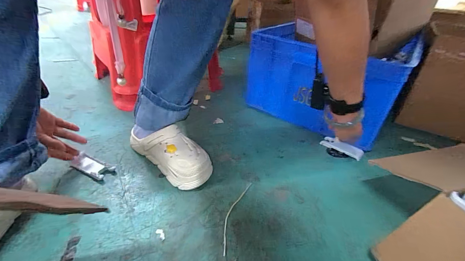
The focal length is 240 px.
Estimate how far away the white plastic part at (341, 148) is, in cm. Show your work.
Endpoints: (320, 141), (360, 159)
Real span ~ 11.8 cm
Span in the image = sqrt((360 - 320)**2 + (159 - 141)**2) = 44 px
Distance from the camera = focal length * real span / span in the image = 240 * 11.8 / 44 = 64.4 cm
